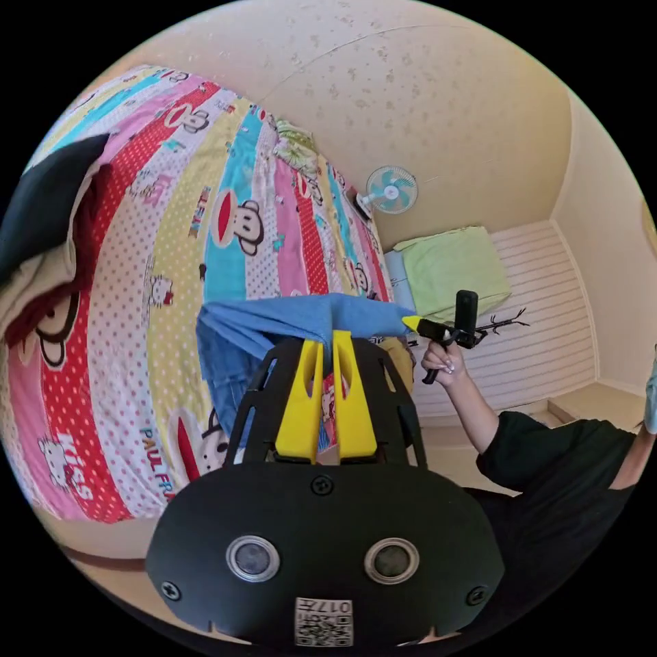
Less than 20 in between the lens and point (338, 273)? True or false? -> False.
Where in the image can you see a striped cartoon bedsheet? -> (226, 226)
Locate a fan with one point. -> (391, 189)
